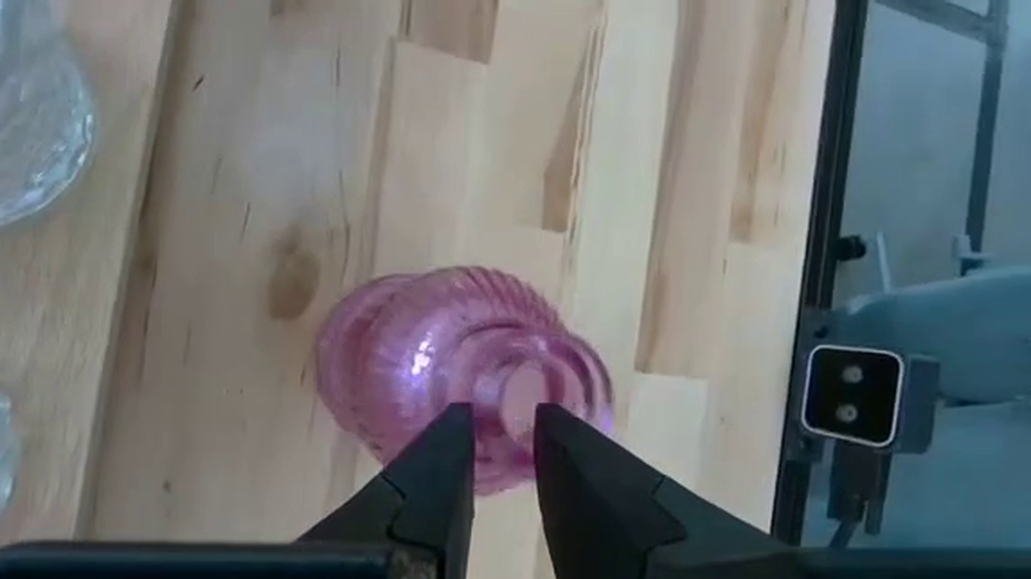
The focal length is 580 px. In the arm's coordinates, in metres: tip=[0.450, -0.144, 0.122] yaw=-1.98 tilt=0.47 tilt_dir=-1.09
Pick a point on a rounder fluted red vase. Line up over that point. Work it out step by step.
Rounder fluted red vase: at (441, 338)
Spot straight below the gripper: (509, 428)
Offset right in the picture ≈ -0.008 m
Offset up in the picture ≈ 0.017 m
Picture right, in the arm's axes = (cos(yaw), sin(yaw)) = (cos(-1.98), sin(-1.98)) = (-0.398, -0.917)
Picture up, in the arm's axes = (-sin(yaw), cos(yaw)) = (0.917, -0.398)
Move = offset right × picture right + offset up × picture up = -0.008 × (-0.398, -0.917) + 0.017 × (0.917, -0.398) = (0.019, 0.001) m
New position = tip + move = (0.450, -0.144) + (0.019, 0.001) = (0.469, -0.143) m
Distance to move = √(0.019² + 0.001²) = 0.019 m
Lined up before moving (within 0.02 m)? 0.019 < 0.02, so yes
